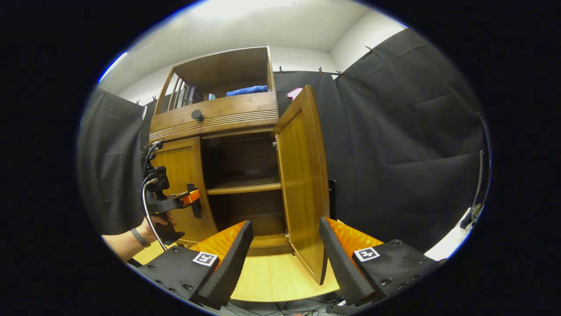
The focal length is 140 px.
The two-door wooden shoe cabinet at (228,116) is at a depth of 39.6 cm.
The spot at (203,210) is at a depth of 38.2 cm.
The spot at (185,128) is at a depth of 37.4 cm.
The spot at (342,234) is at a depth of 10.4 cm.
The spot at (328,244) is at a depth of 10.3 cm.
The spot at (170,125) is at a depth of 36.1 cm.
